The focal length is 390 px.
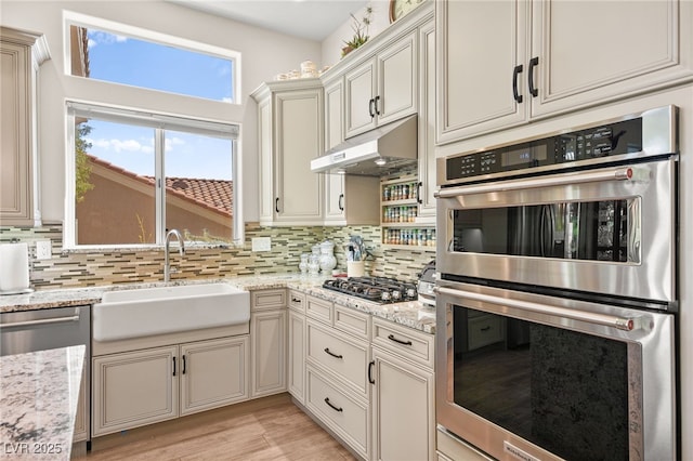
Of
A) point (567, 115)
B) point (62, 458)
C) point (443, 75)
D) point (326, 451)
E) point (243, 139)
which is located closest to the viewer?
point (62, 458)

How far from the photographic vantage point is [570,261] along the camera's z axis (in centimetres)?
114

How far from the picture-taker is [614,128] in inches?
41.4

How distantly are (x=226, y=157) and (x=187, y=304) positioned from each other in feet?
4.73

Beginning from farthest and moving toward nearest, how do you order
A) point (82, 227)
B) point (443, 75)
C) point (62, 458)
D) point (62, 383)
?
point (82, 227)
point (443, 75)
point (62, 383)
point (62, 458)

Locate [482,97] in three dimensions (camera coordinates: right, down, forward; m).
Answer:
(0.51, -0.49, 1.46)

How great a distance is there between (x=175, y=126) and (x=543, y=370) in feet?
10.2

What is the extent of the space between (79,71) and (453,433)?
11.0ft

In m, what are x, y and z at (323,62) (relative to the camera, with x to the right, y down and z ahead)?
(-0.23, -1.64, 3.82)

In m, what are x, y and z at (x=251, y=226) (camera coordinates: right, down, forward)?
(-0.84, -0.03, 3.48)

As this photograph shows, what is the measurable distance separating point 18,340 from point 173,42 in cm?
244

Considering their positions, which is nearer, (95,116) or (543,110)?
(543,110)

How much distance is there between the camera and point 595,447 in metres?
1.09

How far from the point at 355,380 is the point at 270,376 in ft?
3.19

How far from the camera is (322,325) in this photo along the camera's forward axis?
8.30ft

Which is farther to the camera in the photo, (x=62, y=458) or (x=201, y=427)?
(x=201, y=427)

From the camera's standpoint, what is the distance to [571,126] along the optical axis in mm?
1185

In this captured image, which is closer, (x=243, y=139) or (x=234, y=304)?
(x=234, y=304)

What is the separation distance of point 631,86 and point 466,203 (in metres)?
0.61

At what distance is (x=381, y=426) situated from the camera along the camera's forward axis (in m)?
2.00

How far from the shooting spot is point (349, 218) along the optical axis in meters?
2.89

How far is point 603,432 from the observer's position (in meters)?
1.07

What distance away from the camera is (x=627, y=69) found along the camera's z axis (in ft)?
3.41
